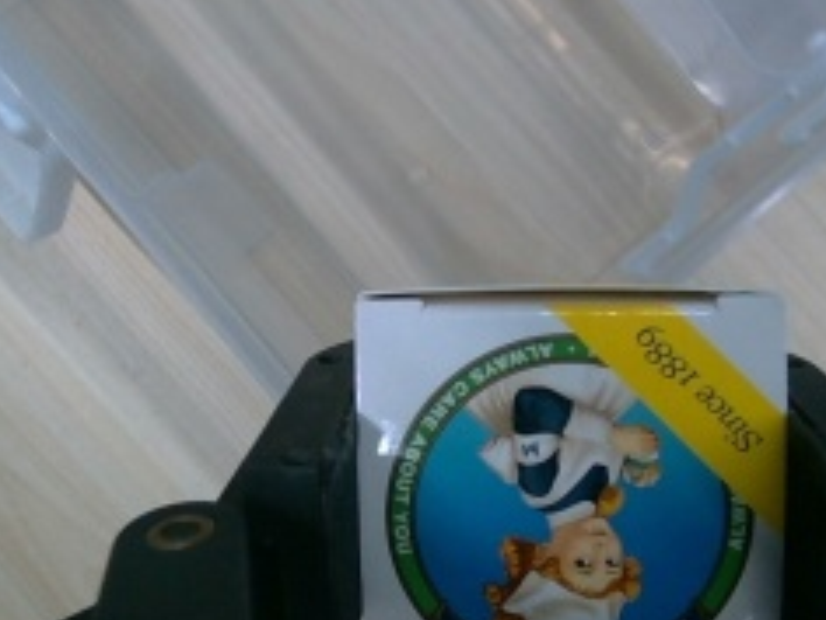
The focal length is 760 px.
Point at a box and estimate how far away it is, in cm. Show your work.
Position in the image: (568, 411)
Edge pixels: (362, 495), (782, 495)
Size in pixels = 782 - 362 = 420 px
Physical size ≈ 4.6 cm
Depth = focal length · physical size / size in pixels = 760 · 4.6 / 420 = 8.3 cm
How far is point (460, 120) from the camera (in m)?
0.286
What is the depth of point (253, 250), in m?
0.280
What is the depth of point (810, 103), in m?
0.298
